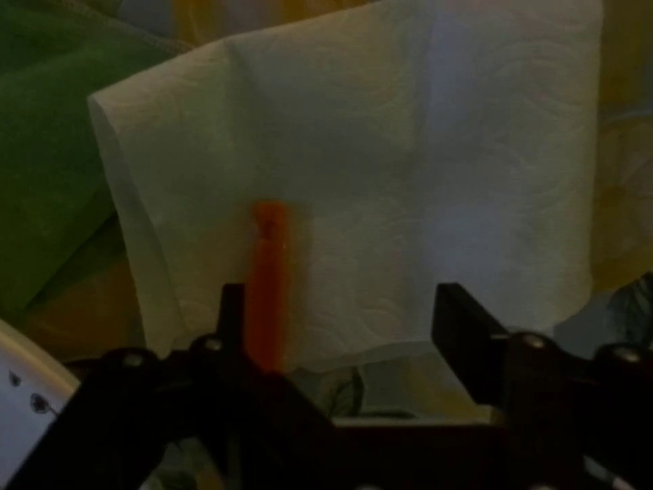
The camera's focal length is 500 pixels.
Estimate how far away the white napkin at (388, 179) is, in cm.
18.3
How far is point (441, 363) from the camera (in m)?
0.221
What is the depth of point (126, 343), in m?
0.220
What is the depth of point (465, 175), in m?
0.184
